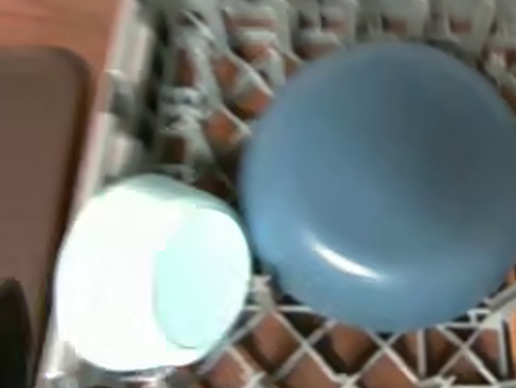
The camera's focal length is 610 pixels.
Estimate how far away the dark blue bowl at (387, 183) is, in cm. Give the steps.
True span: about 18.3 cm
Edge pixels: (318, 311), (460, 63)
Apparent span = sqrt((460 - 318)^2 + (311 - 63)^2) = 286 px
Distance from the camera = focal length * true span / apparent span = 610 * 18.3 / 286 = 39.0 cm
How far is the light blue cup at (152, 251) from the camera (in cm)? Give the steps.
True span: about 10.9 cm
Edge pixels: (152, 176), (152, 368)
Apparent span = 368 - 176 = 192 px
Distance from the camera = focal length * true span / apparent span = 610 * 10.9 / 192 = 34.6 cm
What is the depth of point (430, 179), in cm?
37.5
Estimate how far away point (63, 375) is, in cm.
33.7
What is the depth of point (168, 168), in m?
0.47
